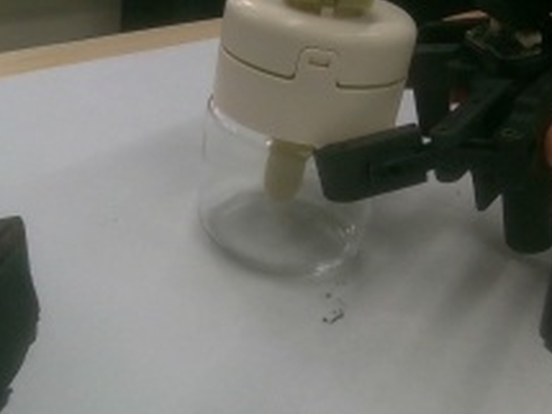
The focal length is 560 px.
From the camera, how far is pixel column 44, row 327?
Depth: 210 millimetres.
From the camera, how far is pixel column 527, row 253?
Depth: 286 millimetres.
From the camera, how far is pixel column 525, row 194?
Depth: 266 millimetres.
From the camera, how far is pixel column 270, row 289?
Depth: 251 millimetres.
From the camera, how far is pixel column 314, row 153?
Depth: 213 millimetres.
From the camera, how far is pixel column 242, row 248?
Depth: 254 millimetres.
